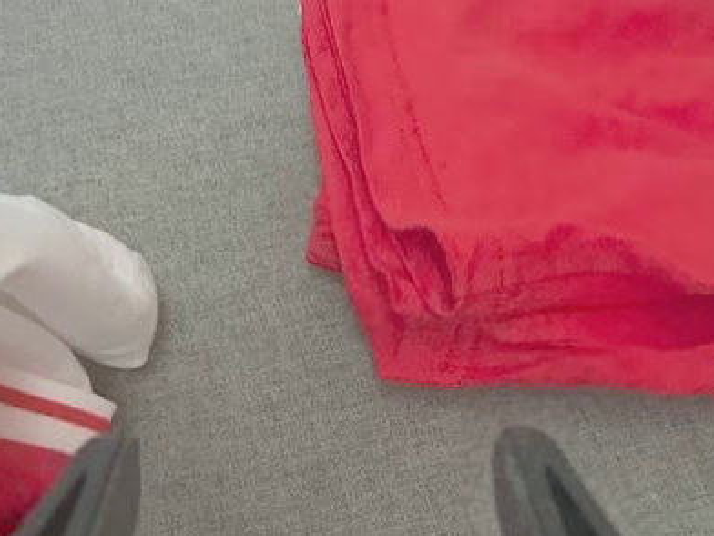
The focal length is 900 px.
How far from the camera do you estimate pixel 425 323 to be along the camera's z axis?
216 mm

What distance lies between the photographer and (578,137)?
24.7cm

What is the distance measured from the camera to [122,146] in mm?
295

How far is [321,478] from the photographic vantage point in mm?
219

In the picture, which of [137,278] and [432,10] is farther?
[432,10]

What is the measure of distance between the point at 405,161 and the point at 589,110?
0.06 m

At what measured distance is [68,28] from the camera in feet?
1.13

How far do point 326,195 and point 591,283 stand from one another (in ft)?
0.24

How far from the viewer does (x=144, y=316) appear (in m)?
0.24

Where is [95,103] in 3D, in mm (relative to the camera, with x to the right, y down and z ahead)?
(-87, -54, 311)

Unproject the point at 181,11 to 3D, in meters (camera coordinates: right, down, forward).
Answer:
(-0.064, -0.092, 0.345)

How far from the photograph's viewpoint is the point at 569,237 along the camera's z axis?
0.657 ft

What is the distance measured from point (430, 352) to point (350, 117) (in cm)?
6.7

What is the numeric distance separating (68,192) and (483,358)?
14.5 centimetres

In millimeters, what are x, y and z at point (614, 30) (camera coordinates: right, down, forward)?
(77, -70, 283)

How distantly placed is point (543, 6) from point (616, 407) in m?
0.12

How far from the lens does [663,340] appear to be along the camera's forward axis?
209mm

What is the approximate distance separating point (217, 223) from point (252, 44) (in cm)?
8.5

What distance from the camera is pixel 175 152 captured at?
0.29 metres
